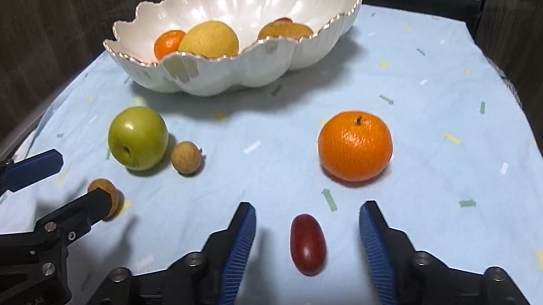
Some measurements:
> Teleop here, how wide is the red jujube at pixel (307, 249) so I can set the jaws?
19 millimetres
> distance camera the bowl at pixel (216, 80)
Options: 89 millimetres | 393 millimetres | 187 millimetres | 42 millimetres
187 millimetres
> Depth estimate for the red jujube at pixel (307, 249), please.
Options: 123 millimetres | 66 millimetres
123 millimetres
